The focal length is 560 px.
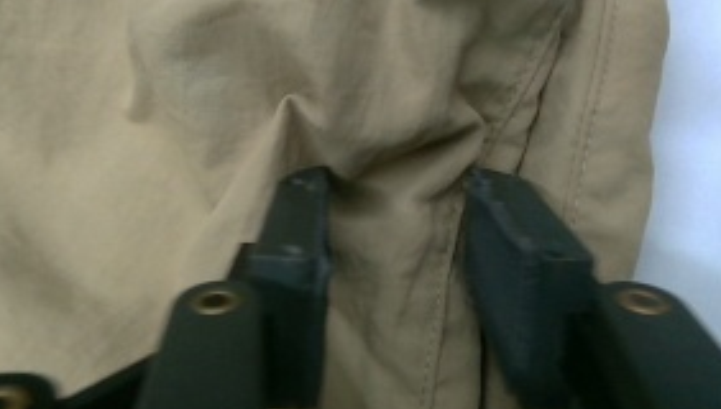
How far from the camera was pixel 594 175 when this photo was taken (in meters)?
0.090

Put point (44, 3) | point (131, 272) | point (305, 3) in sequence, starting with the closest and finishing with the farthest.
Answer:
point (305, 3) < point (131, 272) < point (44, 3)

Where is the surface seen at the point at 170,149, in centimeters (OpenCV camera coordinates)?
(-4.0, -1.2, 11.5)

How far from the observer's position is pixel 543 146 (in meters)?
0.094

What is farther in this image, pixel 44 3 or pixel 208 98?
pixel 44 3

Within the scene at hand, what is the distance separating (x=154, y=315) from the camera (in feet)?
0.336

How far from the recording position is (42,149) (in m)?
0.125

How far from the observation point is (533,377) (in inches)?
2.97

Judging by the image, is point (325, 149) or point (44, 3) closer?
point (325, 149)

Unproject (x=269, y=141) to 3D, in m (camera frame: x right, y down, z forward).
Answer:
(-0.015, -0.011, 0.093)

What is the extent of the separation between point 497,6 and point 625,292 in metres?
0.047

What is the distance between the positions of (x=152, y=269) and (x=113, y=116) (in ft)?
0.132

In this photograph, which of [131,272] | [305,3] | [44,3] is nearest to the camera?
[305,3]

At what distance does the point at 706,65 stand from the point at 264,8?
9.4 centimetres

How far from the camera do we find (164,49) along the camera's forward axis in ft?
0.308

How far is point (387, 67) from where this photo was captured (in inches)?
3.42

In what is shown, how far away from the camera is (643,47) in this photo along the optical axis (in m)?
0.092

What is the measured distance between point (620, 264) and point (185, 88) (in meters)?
0.078

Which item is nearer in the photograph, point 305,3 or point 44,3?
point 305,3

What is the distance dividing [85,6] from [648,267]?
0.439ft

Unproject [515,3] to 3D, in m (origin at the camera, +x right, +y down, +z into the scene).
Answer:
(0.025, -0.032, 0.088)

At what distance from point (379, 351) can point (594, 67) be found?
0.058m

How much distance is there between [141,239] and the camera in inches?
4.29
